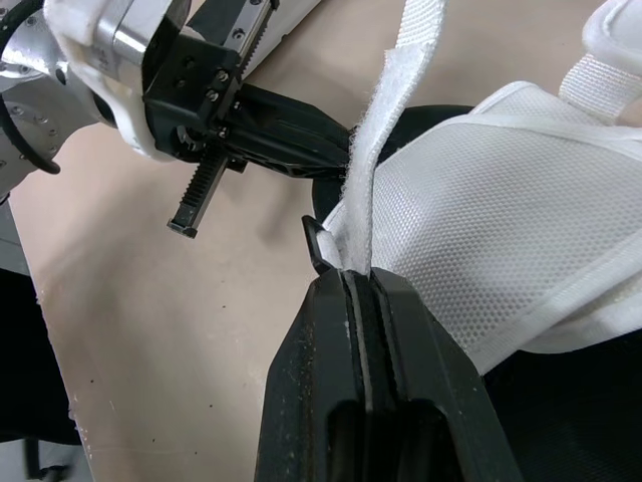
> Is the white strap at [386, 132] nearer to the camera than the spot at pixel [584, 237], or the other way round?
the white strap at [386, 132]
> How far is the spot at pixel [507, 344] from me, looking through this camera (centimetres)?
10.1 centimetres
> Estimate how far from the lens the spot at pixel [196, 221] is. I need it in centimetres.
18.1 centimetres
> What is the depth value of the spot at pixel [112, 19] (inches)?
4.9 inches
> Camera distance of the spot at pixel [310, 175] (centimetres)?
18.6 centimetres
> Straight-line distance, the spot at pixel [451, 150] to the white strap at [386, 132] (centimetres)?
7.6 centimetres
